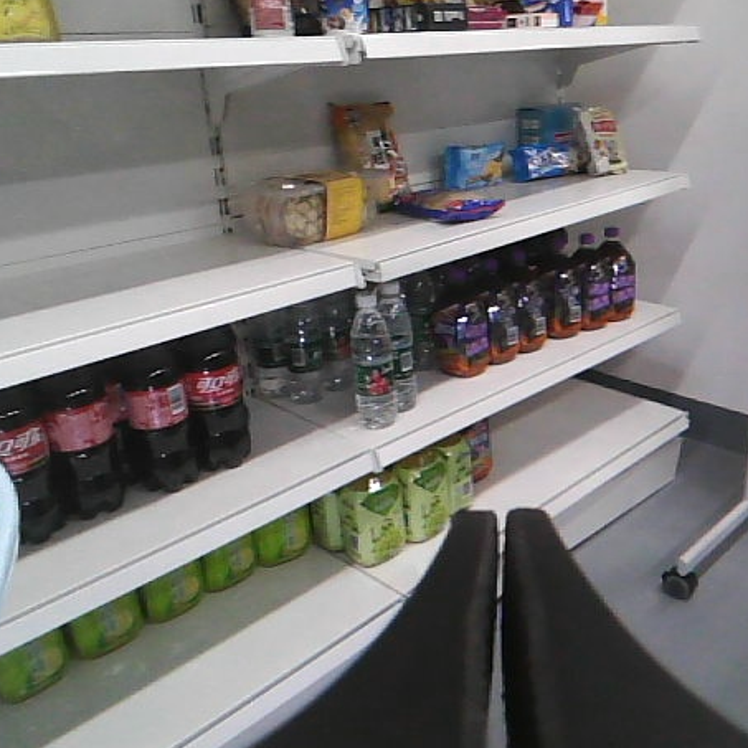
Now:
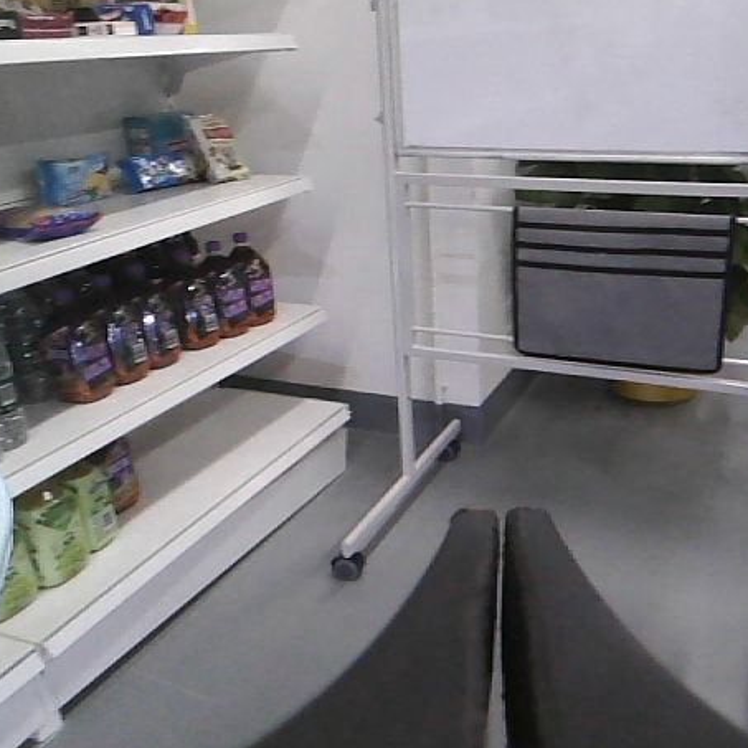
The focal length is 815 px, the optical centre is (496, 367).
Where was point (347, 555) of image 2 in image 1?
[682, 573]
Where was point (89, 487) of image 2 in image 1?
[457, 457]
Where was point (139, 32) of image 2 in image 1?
[560, 23]
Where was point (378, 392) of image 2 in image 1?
[714, 403]
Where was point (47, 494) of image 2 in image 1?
[424, 457]
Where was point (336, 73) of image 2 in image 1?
[730, 67]
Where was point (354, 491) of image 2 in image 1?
[682, 503]
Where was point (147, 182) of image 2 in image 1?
[534, 172]
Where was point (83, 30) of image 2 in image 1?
[512, 22]
